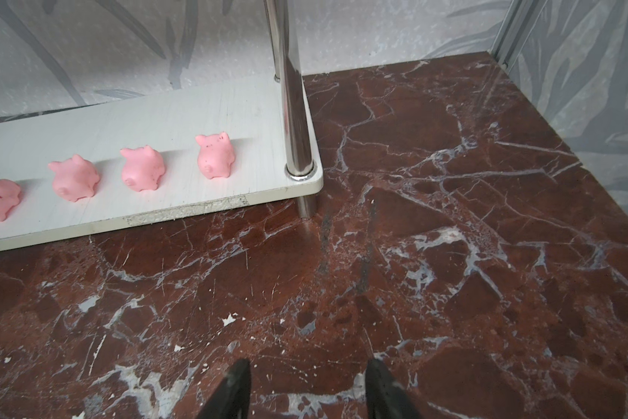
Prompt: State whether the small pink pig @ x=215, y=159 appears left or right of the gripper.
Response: I'm going with left.

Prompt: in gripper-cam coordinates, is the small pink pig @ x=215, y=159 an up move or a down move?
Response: Up, in the image.

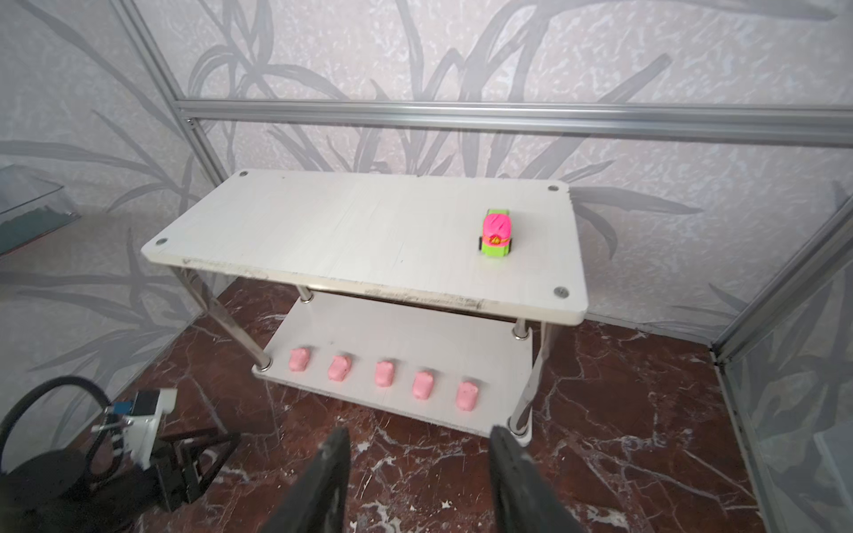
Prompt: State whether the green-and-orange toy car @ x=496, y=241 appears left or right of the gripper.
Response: I'm going with right.

